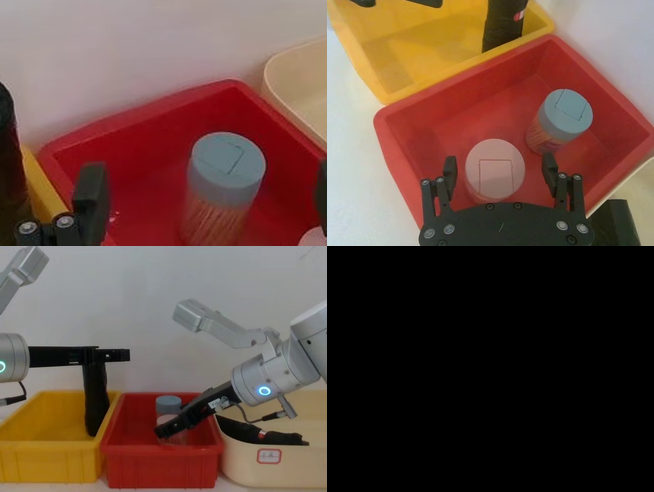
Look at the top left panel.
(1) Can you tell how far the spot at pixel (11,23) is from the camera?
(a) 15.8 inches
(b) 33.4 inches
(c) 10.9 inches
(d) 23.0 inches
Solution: c
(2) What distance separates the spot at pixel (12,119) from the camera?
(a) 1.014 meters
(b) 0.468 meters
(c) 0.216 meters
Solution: c
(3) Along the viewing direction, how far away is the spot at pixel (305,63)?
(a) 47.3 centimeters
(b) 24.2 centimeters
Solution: a
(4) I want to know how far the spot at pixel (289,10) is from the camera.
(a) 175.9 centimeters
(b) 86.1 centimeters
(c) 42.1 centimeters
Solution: c
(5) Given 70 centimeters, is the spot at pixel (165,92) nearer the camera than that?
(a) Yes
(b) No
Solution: a
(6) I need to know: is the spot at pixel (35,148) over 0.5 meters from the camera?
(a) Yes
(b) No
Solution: b
